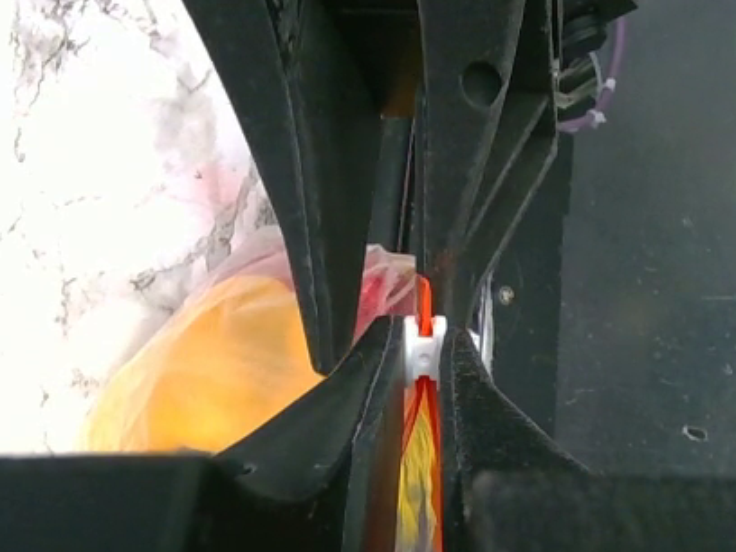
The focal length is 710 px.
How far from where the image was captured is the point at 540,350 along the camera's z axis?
1.591 feet

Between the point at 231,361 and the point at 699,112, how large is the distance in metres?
0.504

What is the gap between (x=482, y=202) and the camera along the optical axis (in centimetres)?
16.8

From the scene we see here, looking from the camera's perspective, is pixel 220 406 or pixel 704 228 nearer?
pixel 220 406

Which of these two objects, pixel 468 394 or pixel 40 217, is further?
pixel 40 217

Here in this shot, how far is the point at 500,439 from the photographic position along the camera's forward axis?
0.280 ft

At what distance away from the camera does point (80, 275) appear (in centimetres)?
38.9

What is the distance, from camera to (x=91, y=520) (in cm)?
3.5

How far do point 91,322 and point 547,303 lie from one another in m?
0.292

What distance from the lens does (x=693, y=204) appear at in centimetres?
56.6

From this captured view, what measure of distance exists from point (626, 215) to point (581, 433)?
175 mm

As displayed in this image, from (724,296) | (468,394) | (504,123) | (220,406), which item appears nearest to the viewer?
(468,394)

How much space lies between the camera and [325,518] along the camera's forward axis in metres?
0.071

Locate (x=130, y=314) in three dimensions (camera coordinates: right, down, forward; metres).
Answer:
(-0.126, 0.021, 0.394)

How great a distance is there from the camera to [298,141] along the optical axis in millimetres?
155

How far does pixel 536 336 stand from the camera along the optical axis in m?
0.486

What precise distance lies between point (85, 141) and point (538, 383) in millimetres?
318

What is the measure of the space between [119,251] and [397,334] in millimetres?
292

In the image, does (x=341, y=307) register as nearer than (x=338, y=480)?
No

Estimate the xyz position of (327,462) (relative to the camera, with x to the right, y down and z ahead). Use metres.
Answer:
(-0.004, 0.021, 0.080)

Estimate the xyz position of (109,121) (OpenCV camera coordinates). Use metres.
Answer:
(-0.143, -0.086, 0.408)

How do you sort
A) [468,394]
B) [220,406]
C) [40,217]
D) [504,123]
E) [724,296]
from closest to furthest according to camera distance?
[468,394] < [504,123] < [220,406] < [40,217] < [724,296]
